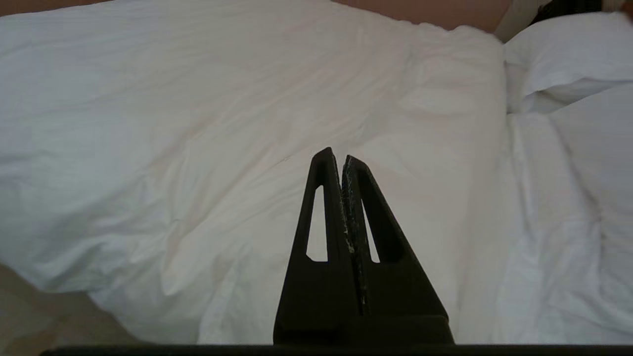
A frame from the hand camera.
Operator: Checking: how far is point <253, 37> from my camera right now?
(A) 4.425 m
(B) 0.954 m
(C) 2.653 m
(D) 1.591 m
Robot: B
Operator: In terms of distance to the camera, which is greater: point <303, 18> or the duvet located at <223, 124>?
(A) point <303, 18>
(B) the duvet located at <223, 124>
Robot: A
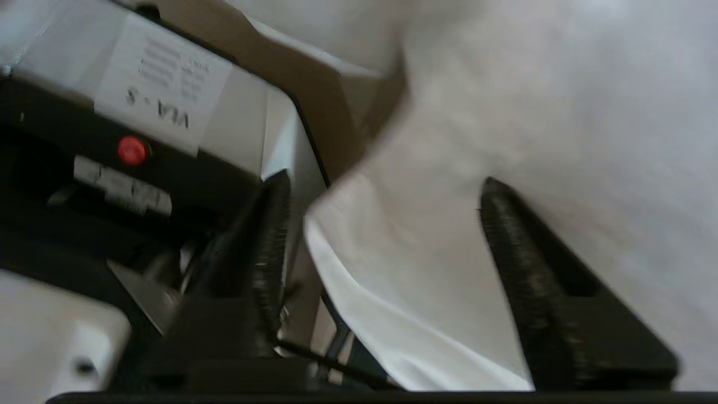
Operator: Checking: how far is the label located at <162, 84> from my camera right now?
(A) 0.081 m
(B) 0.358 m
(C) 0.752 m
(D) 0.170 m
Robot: B
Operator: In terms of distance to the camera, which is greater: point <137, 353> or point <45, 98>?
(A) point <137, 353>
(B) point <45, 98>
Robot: B
